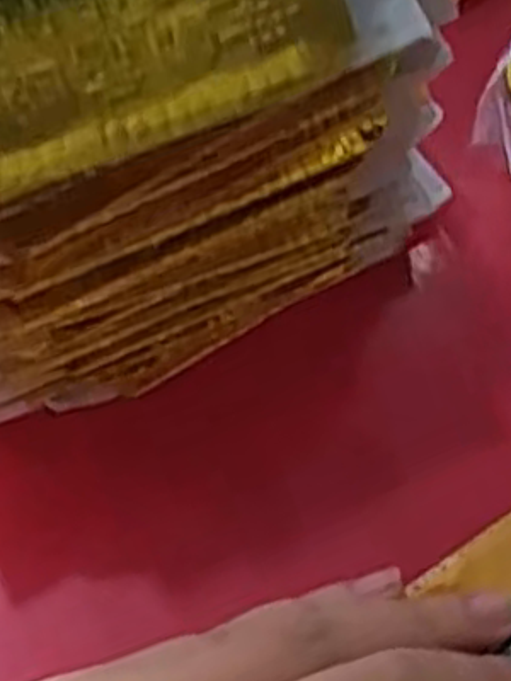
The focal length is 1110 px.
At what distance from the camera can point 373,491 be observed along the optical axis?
0.269 meters

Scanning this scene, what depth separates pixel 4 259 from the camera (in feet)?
0.715

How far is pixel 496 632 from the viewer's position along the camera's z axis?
0.778 feet

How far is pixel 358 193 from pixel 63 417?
0.087 meters

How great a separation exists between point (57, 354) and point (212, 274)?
39 mm

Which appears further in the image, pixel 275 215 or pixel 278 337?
pixel 278 337

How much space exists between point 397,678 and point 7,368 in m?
0.111

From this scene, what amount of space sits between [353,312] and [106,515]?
82 millimetres

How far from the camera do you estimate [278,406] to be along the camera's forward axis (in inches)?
10.93

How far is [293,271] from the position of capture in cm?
27.2

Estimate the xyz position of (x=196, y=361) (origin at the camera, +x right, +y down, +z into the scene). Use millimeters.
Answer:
(-14, 6, 276)

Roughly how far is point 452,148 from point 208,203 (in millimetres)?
95

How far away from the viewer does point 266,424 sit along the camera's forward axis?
0.275 meters

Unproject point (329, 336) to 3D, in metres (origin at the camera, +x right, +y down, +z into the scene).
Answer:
(0.019, -0.001, 0.285)

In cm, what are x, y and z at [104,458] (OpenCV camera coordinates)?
(-3.6, 2.8, 26.6)

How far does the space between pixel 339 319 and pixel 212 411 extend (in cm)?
4.2

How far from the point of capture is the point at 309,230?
0.258m

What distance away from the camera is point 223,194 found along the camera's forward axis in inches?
9.23

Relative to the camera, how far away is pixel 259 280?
26.6 centimetres
